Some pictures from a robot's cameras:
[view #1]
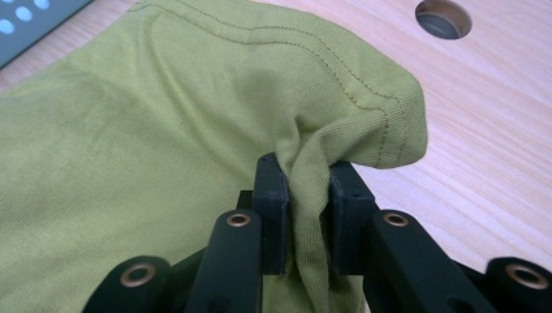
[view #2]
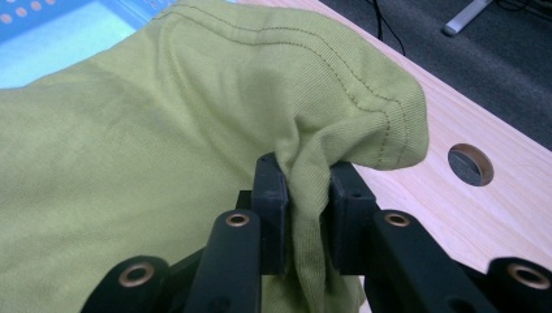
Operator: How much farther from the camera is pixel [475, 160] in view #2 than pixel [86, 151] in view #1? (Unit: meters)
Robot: 0.158
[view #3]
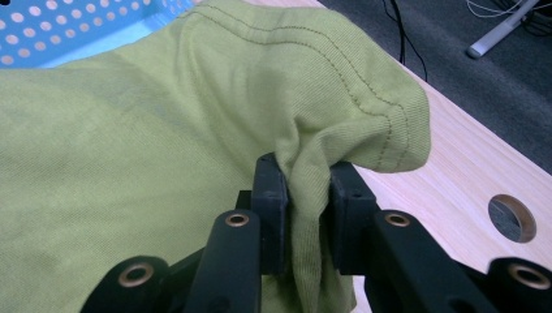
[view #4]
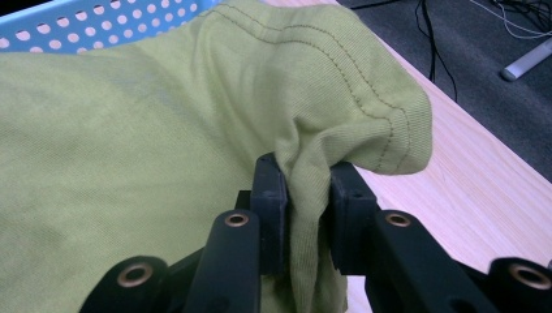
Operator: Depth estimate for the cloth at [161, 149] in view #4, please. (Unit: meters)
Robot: 0.163
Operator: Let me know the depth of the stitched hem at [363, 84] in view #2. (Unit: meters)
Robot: 0.091
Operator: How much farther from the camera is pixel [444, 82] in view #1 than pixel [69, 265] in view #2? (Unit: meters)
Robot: 0.071
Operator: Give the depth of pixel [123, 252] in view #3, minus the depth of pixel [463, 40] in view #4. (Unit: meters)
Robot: -1.238
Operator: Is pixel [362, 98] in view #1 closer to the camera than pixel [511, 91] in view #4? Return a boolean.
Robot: True
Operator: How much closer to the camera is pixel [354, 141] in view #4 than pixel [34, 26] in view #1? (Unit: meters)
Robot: 0.130
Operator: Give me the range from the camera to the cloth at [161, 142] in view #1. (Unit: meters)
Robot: 0.152
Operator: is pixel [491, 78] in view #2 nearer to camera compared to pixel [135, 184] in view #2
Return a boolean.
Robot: False
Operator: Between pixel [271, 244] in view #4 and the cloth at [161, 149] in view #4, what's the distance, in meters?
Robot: 0.111
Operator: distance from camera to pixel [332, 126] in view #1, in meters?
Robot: 0.084
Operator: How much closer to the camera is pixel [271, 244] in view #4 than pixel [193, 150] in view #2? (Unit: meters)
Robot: 0.086
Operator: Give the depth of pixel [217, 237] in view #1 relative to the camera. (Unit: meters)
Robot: 0.063
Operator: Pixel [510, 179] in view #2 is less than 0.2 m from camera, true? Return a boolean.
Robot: False
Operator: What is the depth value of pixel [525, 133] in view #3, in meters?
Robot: 1.165
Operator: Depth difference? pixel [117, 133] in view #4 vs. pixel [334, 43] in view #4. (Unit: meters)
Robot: 0.076
